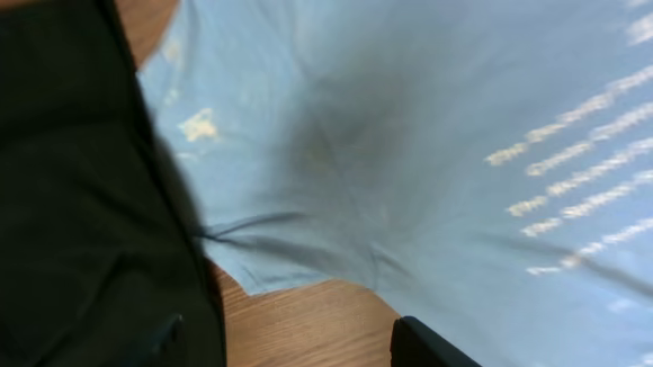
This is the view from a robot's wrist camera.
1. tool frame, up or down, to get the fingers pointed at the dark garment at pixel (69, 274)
down
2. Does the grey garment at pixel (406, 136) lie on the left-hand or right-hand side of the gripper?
right
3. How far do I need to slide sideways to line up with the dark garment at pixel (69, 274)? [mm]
175 left
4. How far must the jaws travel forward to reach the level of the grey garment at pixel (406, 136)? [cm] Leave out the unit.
16.0
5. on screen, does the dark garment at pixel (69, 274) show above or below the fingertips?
above
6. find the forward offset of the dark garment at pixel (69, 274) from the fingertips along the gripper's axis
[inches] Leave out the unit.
6.4
